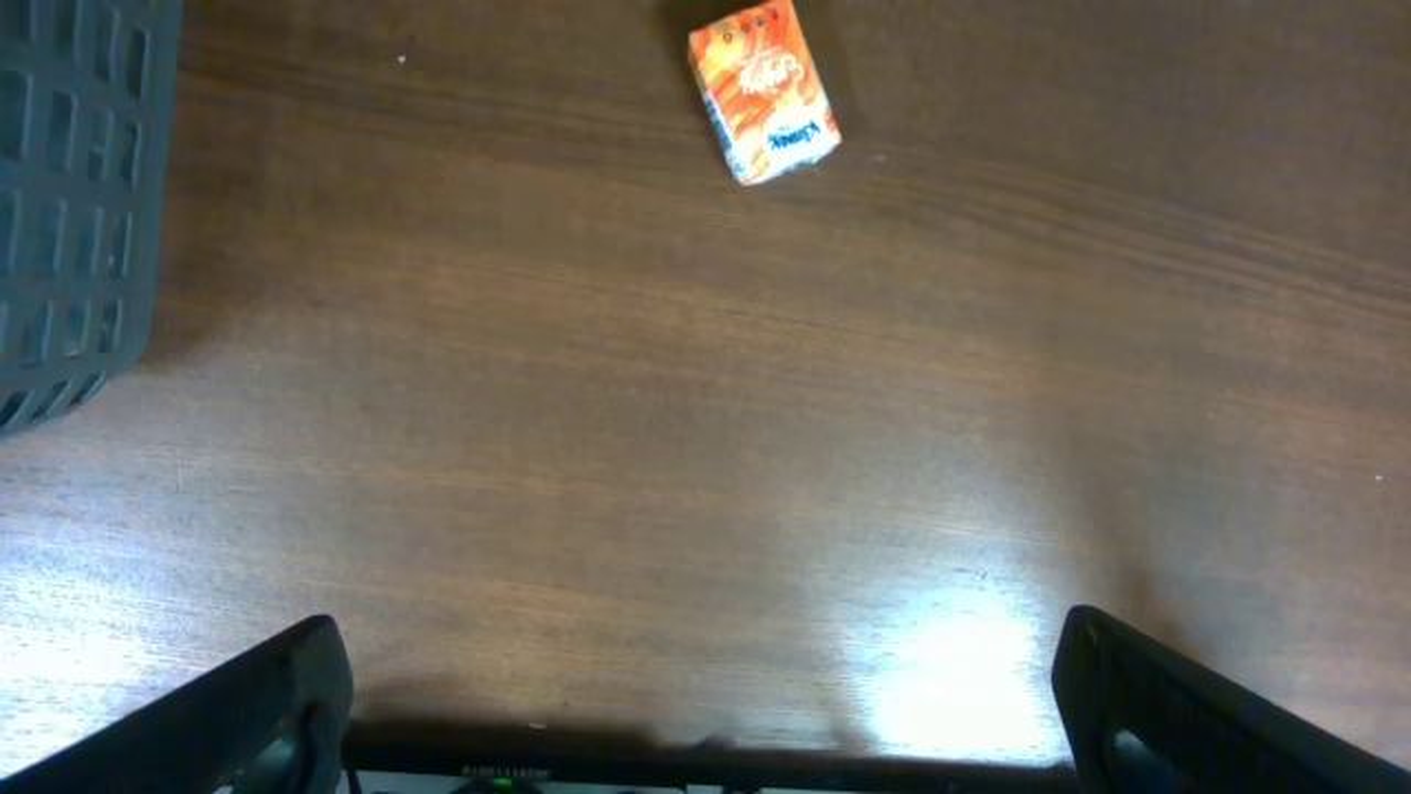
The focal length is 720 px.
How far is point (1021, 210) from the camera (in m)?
0.400
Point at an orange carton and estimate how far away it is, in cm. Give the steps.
Position in the image: (752, 62)
Edges: (708, 112), (816, 73)
Size in the image = sqrt((816 - 708)^2 + (112 - 73)^2) = 115 px
Actual size ≈ 5.5 cm
Distance from the camera = focal length * actual size / size in the image = 720 * 5.5 / 115 = 34.4 cm
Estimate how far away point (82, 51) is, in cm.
25.8
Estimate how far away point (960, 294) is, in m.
0.401
